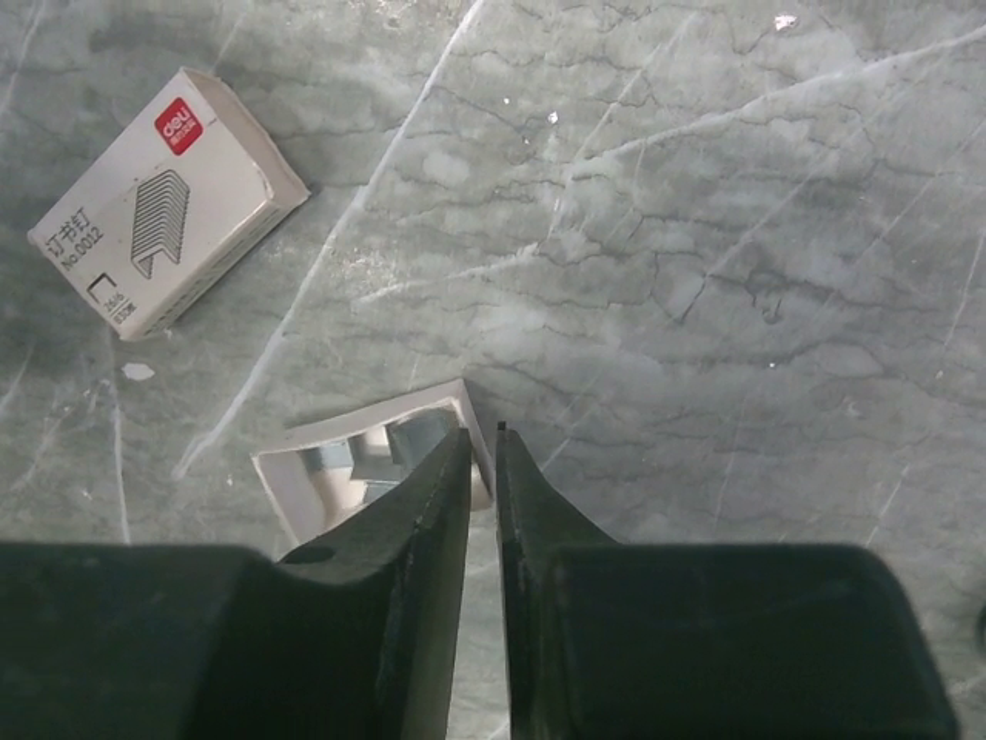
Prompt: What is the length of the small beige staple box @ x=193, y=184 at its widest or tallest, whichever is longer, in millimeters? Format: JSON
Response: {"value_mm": 53}

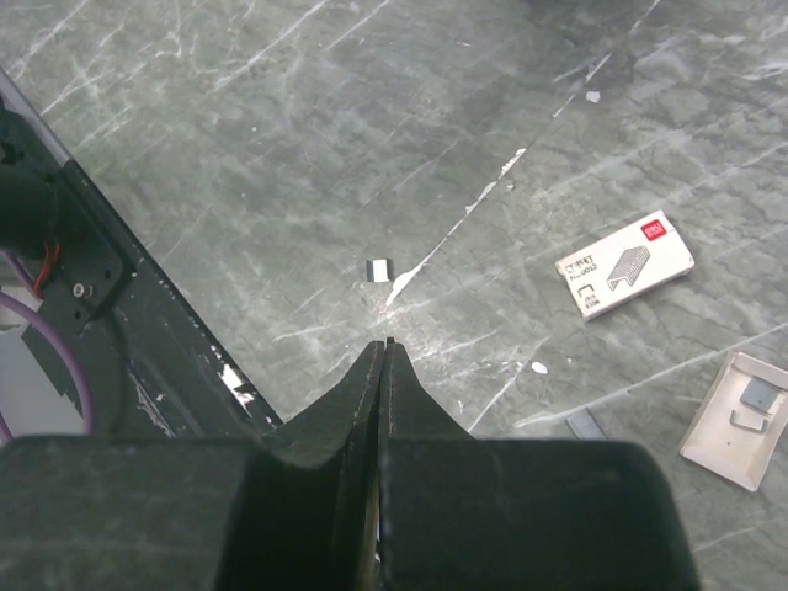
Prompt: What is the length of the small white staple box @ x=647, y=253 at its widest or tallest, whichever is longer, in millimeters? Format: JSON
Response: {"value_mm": 53}

